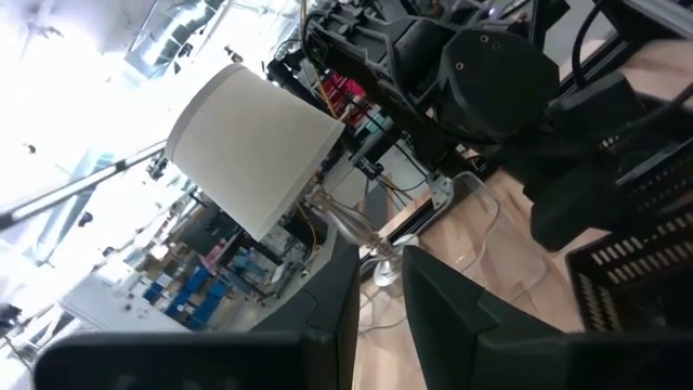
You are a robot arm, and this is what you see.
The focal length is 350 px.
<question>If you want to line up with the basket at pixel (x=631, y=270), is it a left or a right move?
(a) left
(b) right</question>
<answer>(b) right</answer>
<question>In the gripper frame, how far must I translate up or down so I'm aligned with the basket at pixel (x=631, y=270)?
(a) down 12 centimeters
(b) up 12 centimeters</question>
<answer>(a) down 12 centimeters</answer>
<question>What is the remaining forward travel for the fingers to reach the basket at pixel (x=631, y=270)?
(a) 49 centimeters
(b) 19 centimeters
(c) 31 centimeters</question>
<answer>(b) 19 centimeters</answer>
